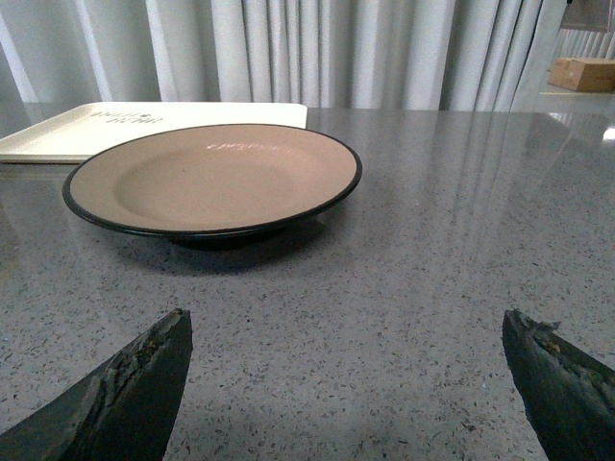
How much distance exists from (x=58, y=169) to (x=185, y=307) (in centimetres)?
31.4

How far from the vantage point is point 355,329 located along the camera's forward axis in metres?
0.216

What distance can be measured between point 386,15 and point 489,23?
0.546 feet

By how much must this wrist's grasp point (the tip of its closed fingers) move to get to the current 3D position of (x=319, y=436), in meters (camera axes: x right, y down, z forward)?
(-0.003, 0.063, 0.061)

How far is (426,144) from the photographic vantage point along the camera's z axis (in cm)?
51.2

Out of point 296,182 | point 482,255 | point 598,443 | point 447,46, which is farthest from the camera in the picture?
point 447,46

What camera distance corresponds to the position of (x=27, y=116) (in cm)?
64.3

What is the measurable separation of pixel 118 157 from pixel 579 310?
1.189 ft

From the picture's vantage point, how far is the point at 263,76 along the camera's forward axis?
67.7cm

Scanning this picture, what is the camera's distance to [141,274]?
0.852ft

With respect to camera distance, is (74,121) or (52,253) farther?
(74,121)

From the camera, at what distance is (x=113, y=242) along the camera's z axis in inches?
11.63

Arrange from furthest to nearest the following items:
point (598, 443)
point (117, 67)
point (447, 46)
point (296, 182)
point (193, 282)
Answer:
1. point (117, 67)
2. point (447, 46)
3. point (296, 182)
4. point (193, 282)
5. point (598, 443)

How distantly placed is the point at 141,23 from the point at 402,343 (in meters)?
0.721

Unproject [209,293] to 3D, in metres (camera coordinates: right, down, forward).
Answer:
(-0.063, 0.037, 0.243)

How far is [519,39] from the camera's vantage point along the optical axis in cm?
62.4

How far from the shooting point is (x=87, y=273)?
26.1 cm

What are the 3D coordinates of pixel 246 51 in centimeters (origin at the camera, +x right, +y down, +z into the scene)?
(-10.7, -32.2, 66.6)

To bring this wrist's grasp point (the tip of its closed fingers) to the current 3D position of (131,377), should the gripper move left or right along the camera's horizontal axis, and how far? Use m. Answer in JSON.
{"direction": "left", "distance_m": 0.041}

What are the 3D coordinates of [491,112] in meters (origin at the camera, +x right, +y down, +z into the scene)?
(0.321, -0.214, 0.664)

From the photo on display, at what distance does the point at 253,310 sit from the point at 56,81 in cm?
75.0

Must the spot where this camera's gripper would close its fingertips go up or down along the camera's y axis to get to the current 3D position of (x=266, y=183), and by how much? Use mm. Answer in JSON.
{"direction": "up", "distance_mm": 69}

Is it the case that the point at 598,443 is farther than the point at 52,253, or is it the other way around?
the point at 52,253

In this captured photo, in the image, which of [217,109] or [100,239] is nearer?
[100,239]

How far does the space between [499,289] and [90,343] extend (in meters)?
0.247

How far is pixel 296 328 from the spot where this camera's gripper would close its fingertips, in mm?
121

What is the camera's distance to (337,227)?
1.044 feet
